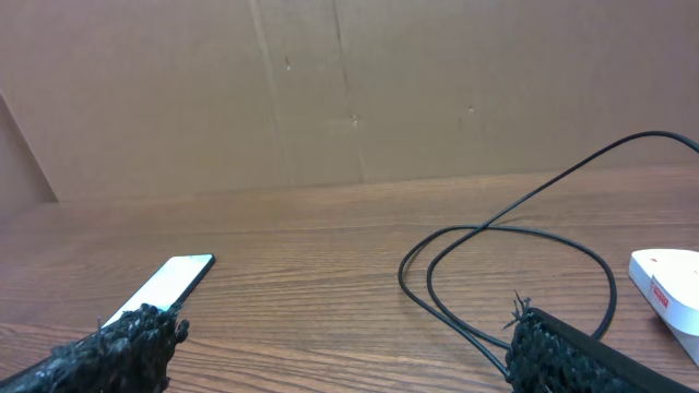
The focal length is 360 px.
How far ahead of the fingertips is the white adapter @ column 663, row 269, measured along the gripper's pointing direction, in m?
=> 0.171 m
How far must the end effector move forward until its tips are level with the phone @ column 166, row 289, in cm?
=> 28.0 cm
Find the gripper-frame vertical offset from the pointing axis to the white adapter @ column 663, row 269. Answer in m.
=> 0.107 m down
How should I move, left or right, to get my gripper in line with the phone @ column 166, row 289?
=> Left
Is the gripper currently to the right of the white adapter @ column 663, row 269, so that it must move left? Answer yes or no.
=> No
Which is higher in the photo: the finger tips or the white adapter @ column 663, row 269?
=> The white adapter @ column 663, row 269
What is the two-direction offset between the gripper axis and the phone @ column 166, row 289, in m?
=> 0.228 m left / 0.221 m down
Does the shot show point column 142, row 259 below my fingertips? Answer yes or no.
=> No
